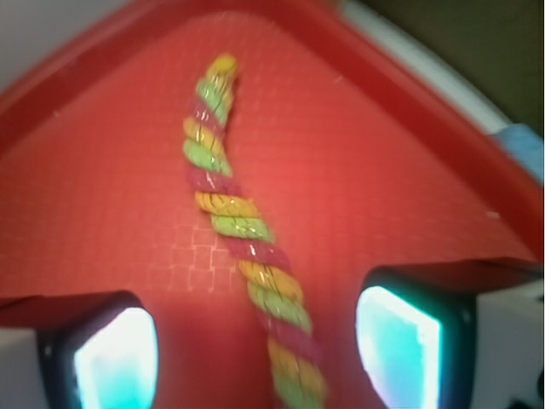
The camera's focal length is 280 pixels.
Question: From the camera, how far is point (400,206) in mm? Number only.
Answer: 125

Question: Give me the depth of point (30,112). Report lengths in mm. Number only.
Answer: 123

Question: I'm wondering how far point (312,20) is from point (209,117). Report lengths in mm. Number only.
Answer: 72

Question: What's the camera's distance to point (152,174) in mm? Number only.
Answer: 123

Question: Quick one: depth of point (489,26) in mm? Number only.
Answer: 126

